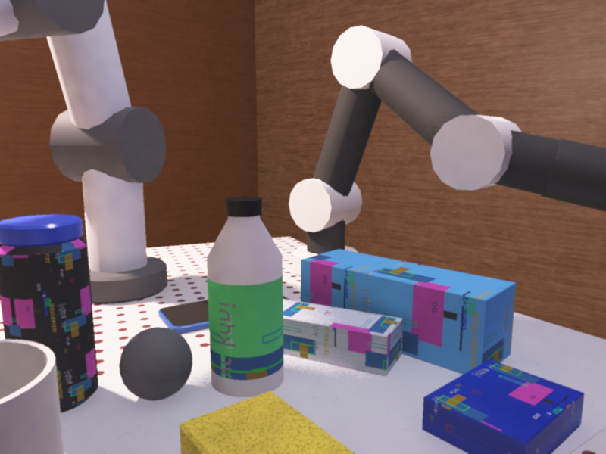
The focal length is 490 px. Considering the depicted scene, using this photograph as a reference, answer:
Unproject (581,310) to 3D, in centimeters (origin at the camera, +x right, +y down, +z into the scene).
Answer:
(137.0, 41.2, 242.3)

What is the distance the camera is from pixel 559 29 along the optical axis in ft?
7.60

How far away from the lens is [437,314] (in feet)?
1.46

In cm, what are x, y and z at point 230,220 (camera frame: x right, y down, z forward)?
(-5.8, -0.5, 39.5)

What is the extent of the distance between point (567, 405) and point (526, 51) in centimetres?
248.1

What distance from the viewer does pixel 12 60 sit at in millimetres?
2342

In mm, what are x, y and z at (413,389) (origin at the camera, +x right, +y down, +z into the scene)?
(92, 135, 410)

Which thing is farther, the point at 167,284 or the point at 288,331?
the point at 167,284

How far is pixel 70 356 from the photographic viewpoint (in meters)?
0.37

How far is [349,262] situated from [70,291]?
280 millimetres

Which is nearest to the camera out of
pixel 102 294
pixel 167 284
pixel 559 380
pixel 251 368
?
pixel 251 368

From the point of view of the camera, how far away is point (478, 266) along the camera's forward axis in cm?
272.2

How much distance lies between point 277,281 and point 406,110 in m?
0.30

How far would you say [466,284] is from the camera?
1.488ft

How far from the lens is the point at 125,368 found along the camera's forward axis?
37.3 centimetres

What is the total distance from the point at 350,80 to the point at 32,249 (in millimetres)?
445

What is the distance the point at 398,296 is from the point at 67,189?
254.3 cm

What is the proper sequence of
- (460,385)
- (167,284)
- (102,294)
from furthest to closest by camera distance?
(167,284) → (102,294) → (460,385)

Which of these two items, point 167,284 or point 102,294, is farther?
point 167,284

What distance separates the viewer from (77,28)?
0.45 metres

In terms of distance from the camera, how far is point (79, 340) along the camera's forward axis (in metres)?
0.37

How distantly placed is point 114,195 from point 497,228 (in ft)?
7.79
